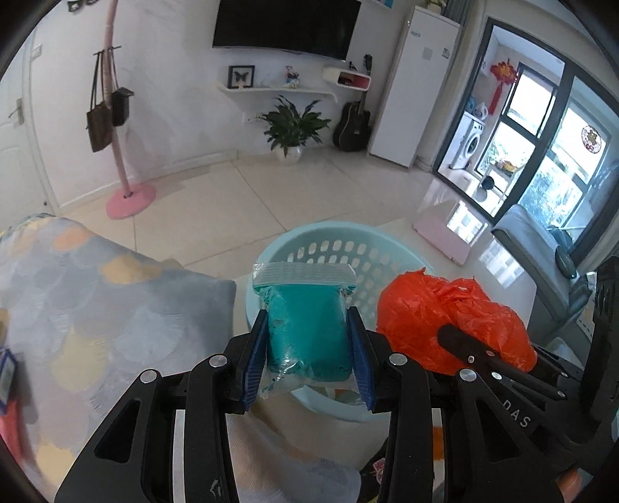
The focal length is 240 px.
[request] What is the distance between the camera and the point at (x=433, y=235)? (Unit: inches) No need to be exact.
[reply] 31
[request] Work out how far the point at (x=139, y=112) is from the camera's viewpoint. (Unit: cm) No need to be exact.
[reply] 99
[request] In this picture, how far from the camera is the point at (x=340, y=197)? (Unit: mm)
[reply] 1571
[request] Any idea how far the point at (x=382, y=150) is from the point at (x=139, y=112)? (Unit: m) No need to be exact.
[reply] 2.09
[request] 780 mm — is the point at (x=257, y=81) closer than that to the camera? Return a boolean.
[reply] False
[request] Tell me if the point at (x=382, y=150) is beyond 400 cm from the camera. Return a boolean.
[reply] False
